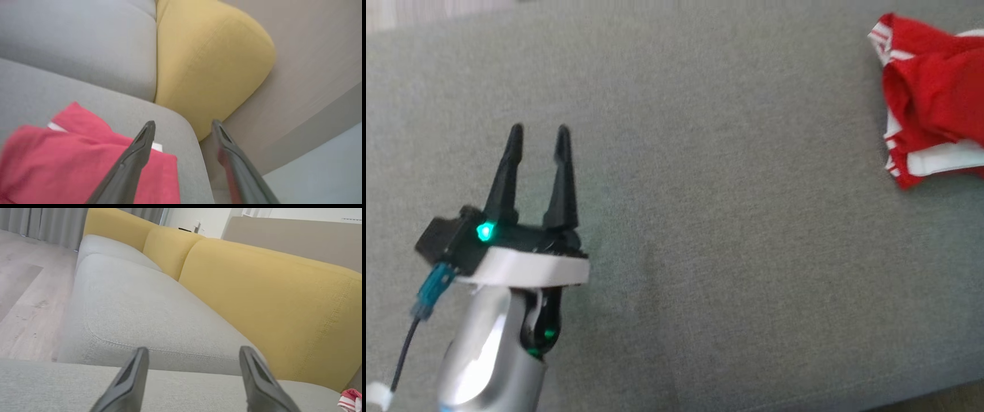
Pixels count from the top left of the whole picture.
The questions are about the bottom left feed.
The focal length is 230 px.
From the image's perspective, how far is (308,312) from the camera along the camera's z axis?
0.669 metres

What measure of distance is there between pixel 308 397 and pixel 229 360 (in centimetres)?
20.9

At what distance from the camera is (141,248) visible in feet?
8.661

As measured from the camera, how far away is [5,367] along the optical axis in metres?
0.262

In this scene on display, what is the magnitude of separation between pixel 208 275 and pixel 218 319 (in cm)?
46.3

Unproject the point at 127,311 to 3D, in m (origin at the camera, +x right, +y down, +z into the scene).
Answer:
(-0.136, 0.004, 0.600)

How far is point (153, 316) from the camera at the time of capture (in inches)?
24.09

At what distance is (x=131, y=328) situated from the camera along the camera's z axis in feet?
1.739

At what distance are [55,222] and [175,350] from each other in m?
3.219

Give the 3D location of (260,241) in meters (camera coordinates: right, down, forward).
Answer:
(0.479, -0.414, 1.428)

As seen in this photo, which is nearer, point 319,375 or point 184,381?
point 184,381

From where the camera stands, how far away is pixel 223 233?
183.4 centimetres

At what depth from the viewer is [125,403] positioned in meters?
0.074

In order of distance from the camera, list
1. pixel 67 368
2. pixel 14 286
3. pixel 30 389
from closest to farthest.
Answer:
pixel 30 389 < pixel 67 368 < pixel 14 286

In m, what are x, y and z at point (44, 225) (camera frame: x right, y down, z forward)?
(-1.708, -1.047, 3.046)

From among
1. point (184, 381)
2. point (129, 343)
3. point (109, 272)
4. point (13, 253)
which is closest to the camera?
point (184, 381)

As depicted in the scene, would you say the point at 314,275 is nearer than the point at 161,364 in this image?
No

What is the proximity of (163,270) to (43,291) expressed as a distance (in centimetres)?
83.5

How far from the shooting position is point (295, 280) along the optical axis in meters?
0.751

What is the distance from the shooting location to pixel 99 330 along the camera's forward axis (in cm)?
50.3

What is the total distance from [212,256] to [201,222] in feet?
3.525

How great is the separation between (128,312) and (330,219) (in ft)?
4.366
